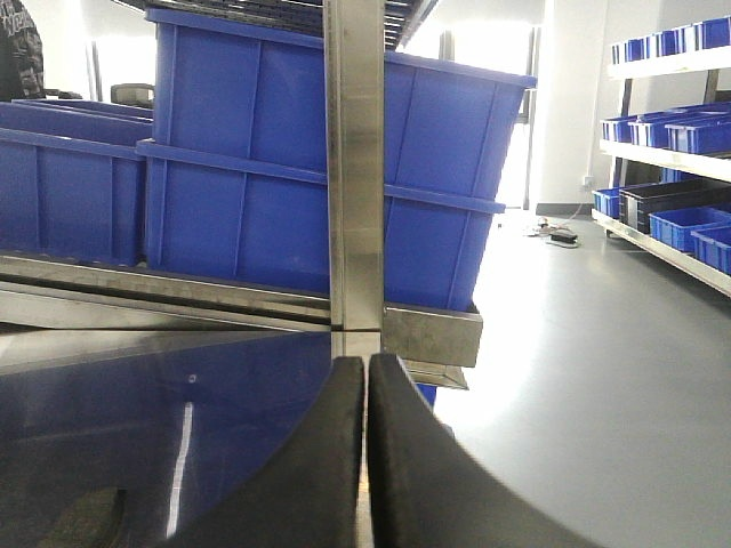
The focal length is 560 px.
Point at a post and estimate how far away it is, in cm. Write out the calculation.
Position in the image: (356, 159)
Edges: (328, 181), (383, 181)
Span in pixels = 383 − 328 = 55 px
Actual span ≈ 6.1 cm
Depth = focal length × actual span / span in pixels = 560 × 6.1 / 55 = 62.1 cm
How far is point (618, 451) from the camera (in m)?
1.785
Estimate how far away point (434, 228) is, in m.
0.728
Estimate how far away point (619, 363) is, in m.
2.355
